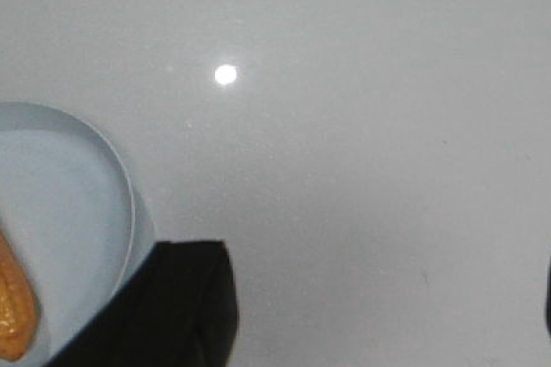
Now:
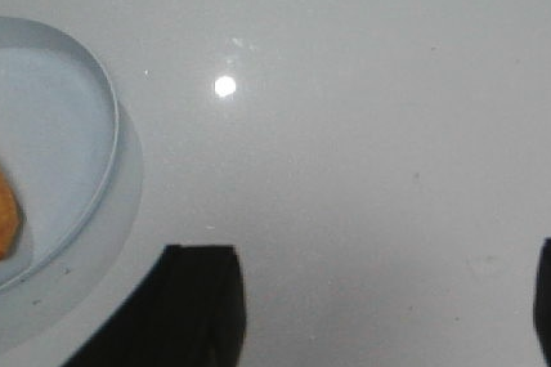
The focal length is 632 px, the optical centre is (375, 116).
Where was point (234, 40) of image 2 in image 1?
[245, 119]
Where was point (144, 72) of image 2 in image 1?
[156, 154]
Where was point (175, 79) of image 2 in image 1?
[187, 161]
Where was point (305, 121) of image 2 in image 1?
[317, 207]
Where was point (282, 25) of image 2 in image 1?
[292, 103]
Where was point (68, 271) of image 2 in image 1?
out of view
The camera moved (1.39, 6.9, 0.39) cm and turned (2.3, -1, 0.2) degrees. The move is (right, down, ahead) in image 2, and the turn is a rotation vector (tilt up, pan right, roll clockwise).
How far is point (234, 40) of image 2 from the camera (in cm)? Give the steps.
Match in image 1: (245, 119)
Lens distortion: small
With the camera's turn undone = (245, 119) rotated by (-2.3, 1, -0.2) degrees = (256, 145)
Parallax in y = 145 − 40 = 105 px
Pixels from centre = 145 − 116 = 29 px
Depth = (focal length × move down − pixels from centre × move ahead) / parallax = (632 × 6.9 − 29 × 0.39) / 105 = (4360.8 − 11.31) / 105 = 4349.49 / 105 = 41.4 cm
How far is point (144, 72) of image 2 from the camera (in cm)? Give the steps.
Match in image 1: (156, 154)
Lens distortion: small
With the camera's turn undone = (156, 154) rotated by (-2.3, 1, -0.2) degrees = (168, 180)
Parallax in y = 180 − 72 = 108 px
Pixels from centre = 180 − 116 = 64 px
Depth = (focal length × move down − pixels from centre × move ahead) / parallax = (632 × 6.9 − 64 × 0.39) / 108 = (4360.8 − 24.96) / 108 = 4335.84 / 108 = 40.1 cm
